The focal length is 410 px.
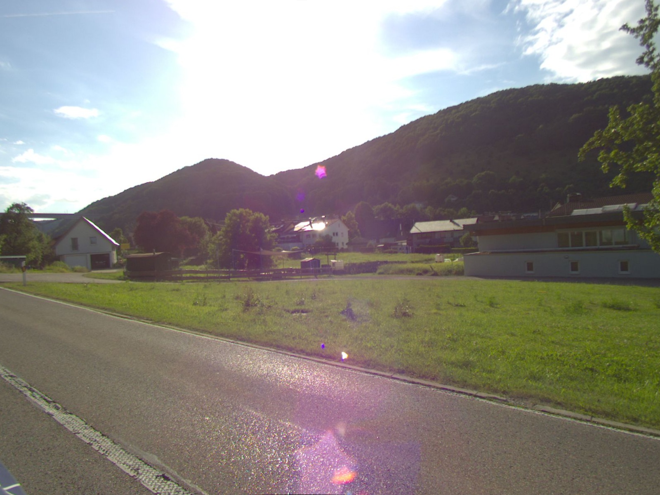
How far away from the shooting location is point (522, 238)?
124 feet

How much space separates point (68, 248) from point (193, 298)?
6032 cm

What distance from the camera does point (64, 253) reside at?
64.6m

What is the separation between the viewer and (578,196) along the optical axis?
57612 millimetres

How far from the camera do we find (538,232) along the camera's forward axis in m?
37.0

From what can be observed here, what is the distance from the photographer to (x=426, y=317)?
11.3m

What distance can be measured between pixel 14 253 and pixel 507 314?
58.9 meters

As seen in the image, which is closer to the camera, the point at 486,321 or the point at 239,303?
the point at 486,321

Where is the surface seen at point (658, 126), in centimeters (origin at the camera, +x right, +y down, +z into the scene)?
(685, -247, 905)

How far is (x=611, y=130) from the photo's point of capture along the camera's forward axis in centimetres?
944

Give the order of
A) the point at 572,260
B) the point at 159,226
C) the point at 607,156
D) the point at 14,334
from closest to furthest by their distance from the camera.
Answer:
the point at 14,334 → the point at 607,156 → the point at 572,260 → the point at 159,226

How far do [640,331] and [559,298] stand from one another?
8556 mm

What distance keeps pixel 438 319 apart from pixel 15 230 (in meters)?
58.5

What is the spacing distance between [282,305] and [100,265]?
2255 inches

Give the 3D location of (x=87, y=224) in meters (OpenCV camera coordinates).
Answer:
(-40.13, -3.77, 65.68)

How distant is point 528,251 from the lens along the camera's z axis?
36654 millimetres

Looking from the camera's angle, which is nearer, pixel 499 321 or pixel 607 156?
pixel 607 156

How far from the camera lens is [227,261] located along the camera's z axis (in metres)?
58.2

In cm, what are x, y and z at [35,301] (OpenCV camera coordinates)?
(-906, 162, 1211)

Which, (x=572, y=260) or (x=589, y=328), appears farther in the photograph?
(x=572, y=260)

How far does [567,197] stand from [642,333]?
183ft

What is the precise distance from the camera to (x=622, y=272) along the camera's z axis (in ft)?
103

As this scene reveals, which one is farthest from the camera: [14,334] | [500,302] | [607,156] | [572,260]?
[572,260]
